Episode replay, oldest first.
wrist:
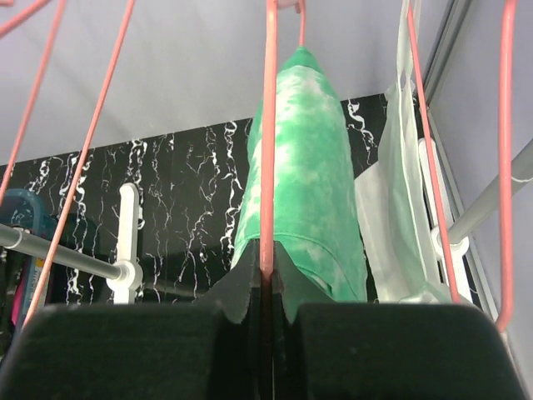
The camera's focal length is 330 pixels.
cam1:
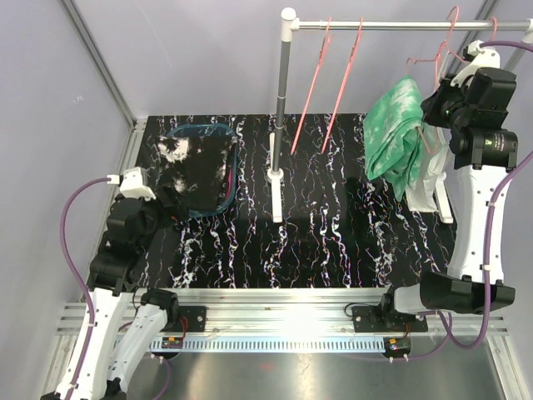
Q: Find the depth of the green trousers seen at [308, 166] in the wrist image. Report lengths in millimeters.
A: 207 mm.
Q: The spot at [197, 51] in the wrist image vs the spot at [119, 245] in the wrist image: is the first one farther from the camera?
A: No.
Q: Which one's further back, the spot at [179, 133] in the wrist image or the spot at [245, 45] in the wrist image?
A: The spot at [179, 133] in the wrist image.
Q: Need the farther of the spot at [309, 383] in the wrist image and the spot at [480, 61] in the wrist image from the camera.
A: The spot at [480, 61] in the wrist image.
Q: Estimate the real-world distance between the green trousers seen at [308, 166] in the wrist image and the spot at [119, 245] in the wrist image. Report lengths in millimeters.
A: 524 mm.
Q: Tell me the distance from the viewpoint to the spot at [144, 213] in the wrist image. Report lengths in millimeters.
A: 654 mm.
